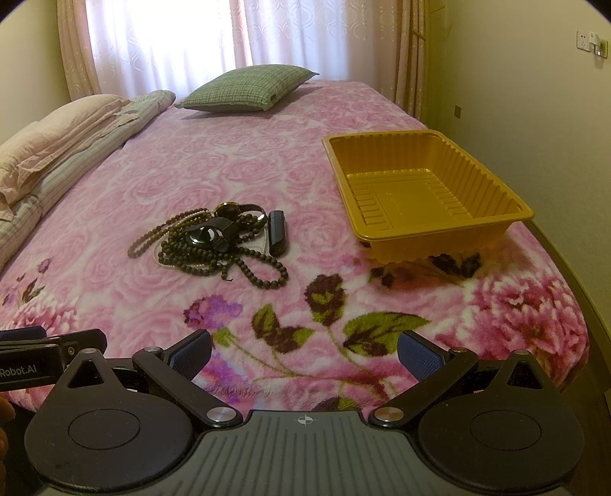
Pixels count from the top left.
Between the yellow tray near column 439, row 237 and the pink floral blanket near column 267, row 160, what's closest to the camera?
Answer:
the yellow tray
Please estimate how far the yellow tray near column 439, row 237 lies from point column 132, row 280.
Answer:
35.9 cm
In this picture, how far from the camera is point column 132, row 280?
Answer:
31.3 cm
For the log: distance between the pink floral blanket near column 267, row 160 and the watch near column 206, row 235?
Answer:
27.5 cm
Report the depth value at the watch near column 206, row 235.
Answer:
32.9 cm
